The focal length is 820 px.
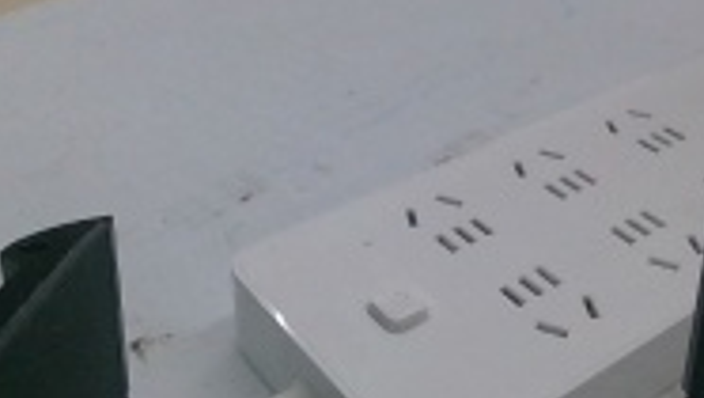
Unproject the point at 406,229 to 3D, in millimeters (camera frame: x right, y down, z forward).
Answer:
(15, 9, 229)

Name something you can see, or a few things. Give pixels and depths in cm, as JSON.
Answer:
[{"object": "strip", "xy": [588, 263], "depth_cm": 21.9}]

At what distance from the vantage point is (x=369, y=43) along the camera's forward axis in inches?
15.29

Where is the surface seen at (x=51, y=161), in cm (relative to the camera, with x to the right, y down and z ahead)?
(-11.4, -1.4, 30.9)

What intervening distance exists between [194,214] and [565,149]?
0.410ft

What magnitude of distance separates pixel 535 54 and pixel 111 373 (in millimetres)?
313

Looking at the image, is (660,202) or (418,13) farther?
(418,13)

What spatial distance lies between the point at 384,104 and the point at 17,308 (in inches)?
10.81

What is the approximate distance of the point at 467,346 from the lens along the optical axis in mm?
194

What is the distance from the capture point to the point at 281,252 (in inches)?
8.69

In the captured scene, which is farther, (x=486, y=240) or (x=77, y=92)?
(x=77, y=92)

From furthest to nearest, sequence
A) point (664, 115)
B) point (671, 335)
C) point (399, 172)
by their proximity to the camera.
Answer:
point (399, 172)
point (664, 115)
point (671, 335)

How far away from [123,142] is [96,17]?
0.12 metres

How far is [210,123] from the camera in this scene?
332 millimetres

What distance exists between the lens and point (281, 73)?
36.6 cm

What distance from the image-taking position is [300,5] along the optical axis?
422 millimetres

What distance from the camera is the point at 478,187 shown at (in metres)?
0.24

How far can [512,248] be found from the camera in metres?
0.22
